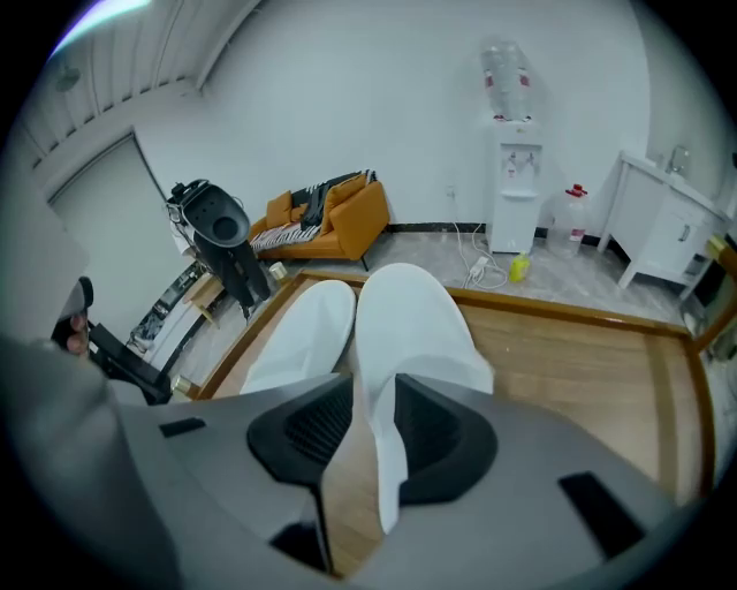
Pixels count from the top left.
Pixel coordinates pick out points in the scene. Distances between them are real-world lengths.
**Question:** Say how far the point at <362, 339> is from the point at <521, 375>. Roughly is fine. Say it as you would aloud.
**Answer:** fourteen centimetres

**Question:** Say how far the point at <304, 163> is from the point at <508, 342>. Roughly is fine. Say it as you would aloud.
**Answer:** two hundred five centimetres

**Question:** Say how far the point at <230, 256> is from the point at <310, 143>. Roughly is fine. Say it as you would aloud.
**Answer:** one hundred twenty-three centimetres

